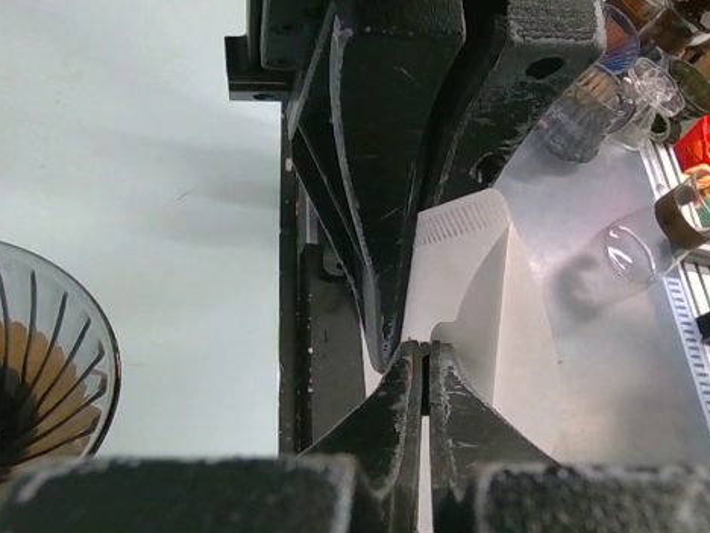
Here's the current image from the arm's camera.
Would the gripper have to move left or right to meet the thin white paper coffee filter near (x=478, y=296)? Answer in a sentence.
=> Relative to the gripper, the thin white paper coffee filter near (x=478, y=296) is on the right.
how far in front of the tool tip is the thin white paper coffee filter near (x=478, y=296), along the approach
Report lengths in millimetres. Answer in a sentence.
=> The approach depth from the fingertips to the thin white paper coffee filter near (x=478, y=296) is about 13 mm.
